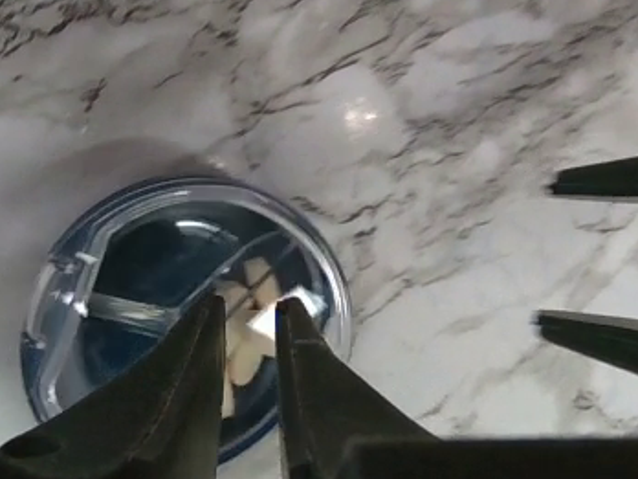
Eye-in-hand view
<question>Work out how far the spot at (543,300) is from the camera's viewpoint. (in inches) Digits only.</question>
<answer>9.9</answer>
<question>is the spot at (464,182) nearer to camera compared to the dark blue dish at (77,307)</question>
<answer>No</answer>
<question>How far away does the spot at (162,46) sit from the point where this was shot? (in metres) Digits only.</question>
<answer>0.160</answer>
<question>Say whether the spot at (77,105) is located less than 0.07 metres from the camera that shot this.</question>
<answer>No</answer>
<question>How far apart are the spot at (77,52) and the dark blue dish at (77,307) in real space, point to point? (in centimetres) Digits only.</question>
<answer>5.5</answer>
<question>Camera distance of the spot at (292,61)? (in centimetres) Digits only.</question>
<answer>17.8</answer>
